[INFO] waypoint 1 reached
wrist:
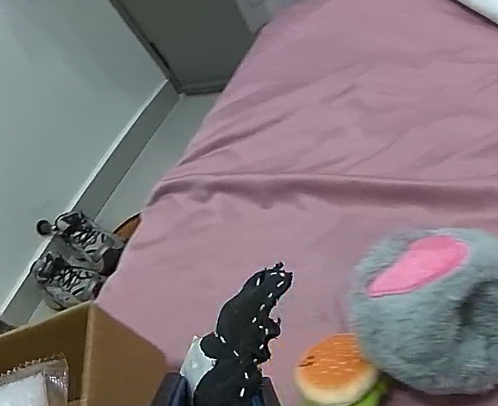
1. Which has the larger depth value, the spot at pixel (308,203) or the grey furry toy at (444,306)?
the spot at pixel (308,203)
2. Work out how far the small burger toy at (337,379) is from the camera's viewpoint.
0.258 meters
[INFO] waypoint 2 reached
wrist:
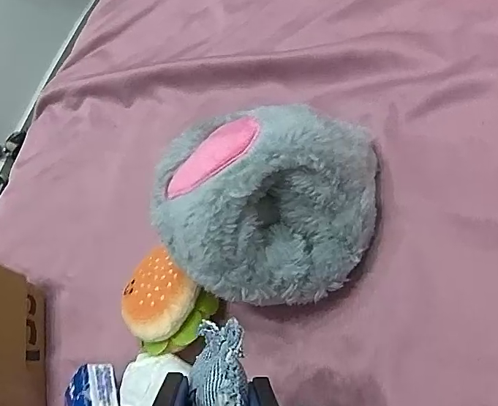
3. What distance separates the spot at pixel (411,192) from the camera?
0.217 meters
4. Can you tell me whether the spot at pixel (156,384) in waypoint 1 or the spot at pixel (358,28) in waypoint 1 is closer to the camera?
the spot at pixel (156,384) in waypoint 1
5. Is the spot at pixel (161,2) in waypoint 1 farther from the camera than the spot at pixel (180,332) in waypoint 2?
yes
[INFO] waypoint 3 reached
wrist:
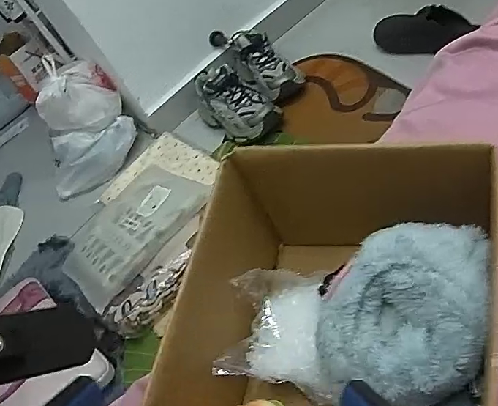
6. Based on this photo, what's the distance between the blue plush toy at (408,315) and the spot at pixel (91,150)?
1.086 meters
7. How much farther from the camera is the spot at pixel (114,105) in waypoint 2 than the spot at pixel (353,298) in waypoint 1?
0.130 meters
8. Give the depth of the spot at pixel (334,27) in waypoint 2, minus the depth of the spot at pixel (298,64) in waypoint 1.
-0.243 meters
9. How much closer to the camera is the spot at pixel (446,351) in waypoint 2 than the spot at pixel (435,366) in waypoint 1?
0.044 meters
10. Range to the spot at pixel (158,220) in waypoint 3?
0.996 meters
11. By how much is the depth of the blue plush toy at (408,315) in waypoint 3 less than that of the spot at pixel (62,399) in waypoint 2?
0.068 meters
